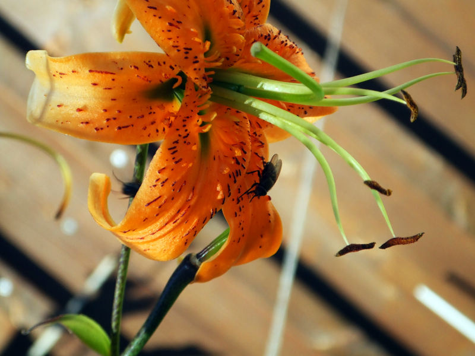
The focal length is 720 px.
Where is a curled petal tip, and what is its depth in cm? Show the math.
Position in the image: (38, 85)
Opposite edges: (36, 123), (39, 50)
Apparent size = √((39 − 36)² + (123 − 50)²) = 73 px
Actual size ≈ 1.2 cm
Depth = focal length × actual size ÷ apparent size = 720 × 1.2 ÷ 73 = 11.8 cm
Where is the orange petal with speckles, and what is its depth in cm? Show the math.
Position in the image: (181, 181)
Opposite edges: (126, 244), (238, 112)
Apparent size = √((238 − 126)² + (244 − 112)²) = 173 px
Actual size ≈ 3.2 cm
Depth = focal length × actual size ÷ apparent size = 720 × 3.2 ÷ 173 = 13.3 cm
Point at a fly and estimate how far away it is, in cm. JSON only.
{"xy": [265, 177], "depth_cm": 13.1}
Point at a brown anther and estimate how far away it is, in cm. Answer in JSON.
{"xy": [459, 72], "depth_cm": 13.1}
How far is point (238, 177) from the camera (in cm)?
13.7
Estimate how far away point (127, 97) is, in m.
0.12
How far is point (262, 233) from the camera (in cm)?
14.3
